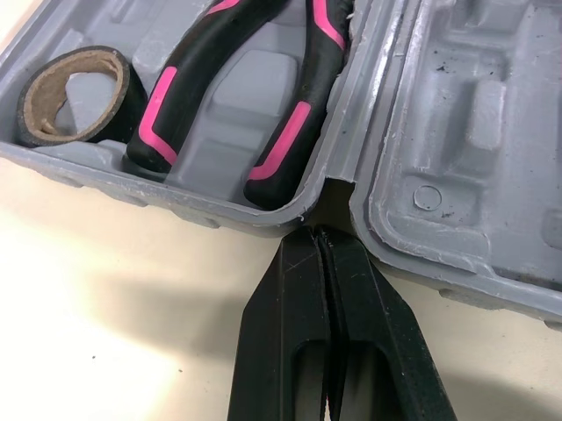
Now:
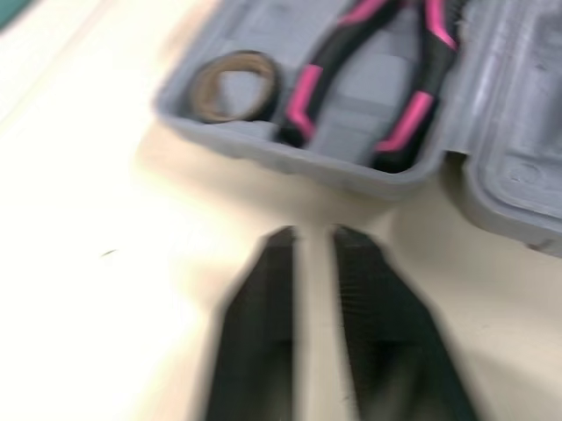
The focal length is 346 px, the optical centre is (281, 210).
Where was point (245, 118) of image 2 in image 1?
[89, 138]
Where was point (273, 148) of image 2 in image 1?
[117, 181]
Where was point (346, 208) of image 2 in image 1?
[221, 249]
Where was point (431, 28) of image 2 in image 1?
[318, 21]
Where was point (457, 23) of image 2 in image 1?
[350, 16]
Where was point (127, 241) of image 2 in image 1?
out of view
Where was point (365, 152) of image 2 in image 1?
[243, 176]
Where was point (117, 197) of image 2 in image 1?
out of view
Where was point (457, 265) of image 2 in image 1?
hidden
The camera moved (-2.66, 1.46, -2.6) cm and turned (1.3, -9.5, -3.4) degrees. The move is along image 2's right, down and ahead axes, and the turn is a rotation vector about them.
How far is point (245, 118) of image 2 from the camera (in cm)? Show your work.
Same point in image 1: (89, 138)
Lens distortion: small
Without the rotation = (89, 138) rotated by (-1.3, 9.5, 3.4) degrees = (163, 142)
Disparity in x = 163 - 245 = -82 px
Pixels from centre = 163 - 281 = -118 px
Depth = (focal length × move right - pixels from centre × move ahead) / disparity = (346 × (-2.66) - (-118) × (-2.6)) / (-82) = (-920.36 - 306.8) / (-82) = -1227.16 / (-82) = 15.0 cm
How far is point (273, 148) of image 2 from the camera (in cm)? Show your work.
Same point in image 1: (117, 181)
Lens distortion: small
Without the rotation = (117, 181) rotated by (-1.3, 9.5, 3.4) degrees = (185, 183)
Disparity in x = 185 - 273 = -88 px
Pixels from centre = 185 - 281 = -96 px
Depth = (focal length × move right - pixels from centre × move ahead) / disparity = (346 × (-2.66) - (-96) × (-2.6)) / (-88) = (-920.36 - 249.6) / (-88) = -1169.96 / (-88) = 13.3 cm
